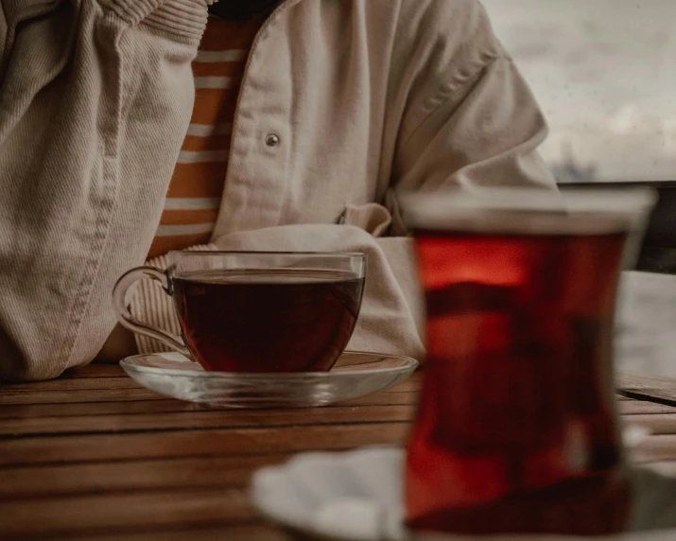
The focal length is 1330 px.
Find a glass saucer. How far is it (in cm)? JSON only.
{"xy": [268, 386], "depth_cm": 53.2}
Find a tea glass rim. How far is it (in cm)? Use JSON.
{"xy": [528, 209], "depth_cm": 36.9}
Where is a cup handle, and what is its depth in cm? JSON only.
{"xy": [136, 323], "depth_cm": 59.0}
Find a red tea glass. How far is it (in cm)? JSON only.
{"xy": [519, 362], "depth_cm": 37.9}
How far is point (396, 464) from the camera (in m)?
0.39
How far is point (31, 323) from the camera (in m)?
0.68
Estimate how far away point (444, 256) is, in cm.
38.3
